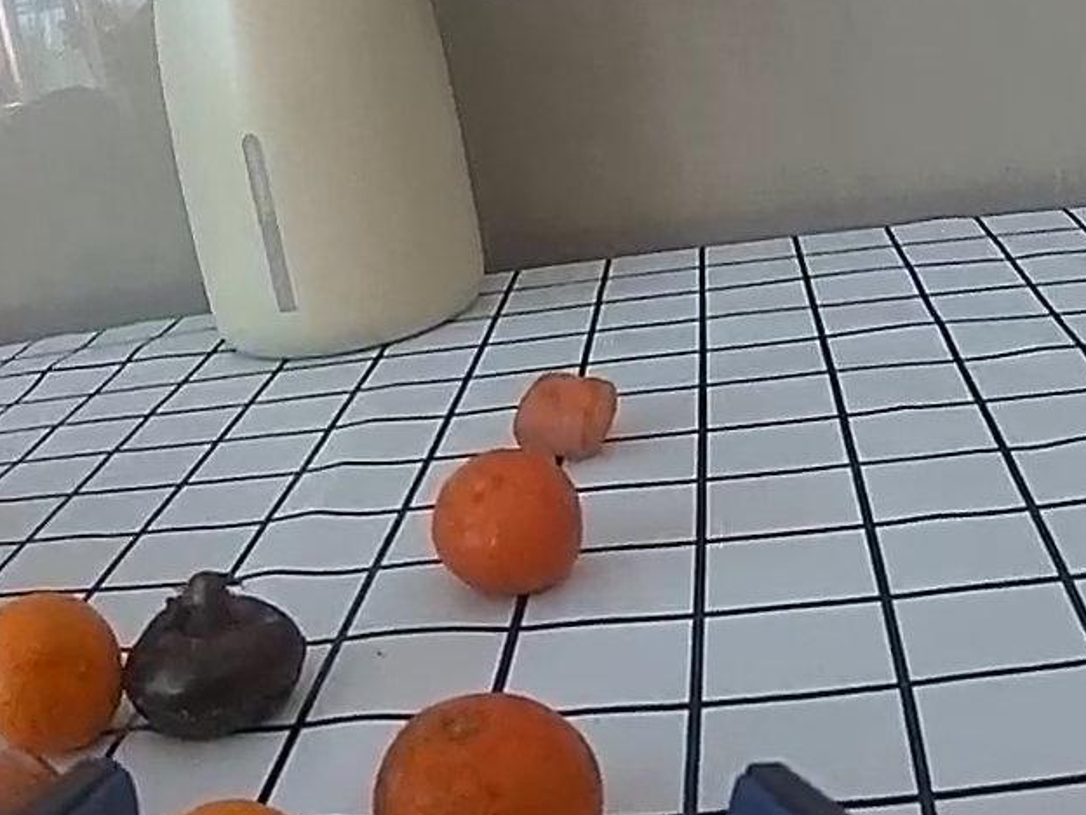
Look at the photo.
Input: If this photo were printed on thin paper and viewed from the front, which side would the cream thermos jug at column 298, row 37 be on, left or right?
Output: Left.
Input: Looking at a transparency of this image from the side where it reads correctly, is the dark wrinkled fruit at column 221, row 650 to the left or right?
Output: Left.
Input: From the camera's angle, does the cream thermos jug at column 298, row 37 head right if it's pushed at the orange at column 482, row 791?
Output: Yes.
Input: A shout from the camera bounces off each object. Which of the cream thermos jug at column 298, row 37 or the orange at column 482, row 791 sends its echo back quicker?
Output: The orange.
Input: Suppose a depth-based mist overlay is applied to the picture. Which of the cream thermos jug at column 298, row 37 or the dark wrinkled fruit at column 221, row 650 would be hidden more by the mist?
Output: The cream thermos jug.
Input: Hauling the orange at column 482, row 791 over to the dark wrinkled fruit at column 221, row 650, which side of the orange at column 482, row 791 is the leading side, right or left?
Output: Left.
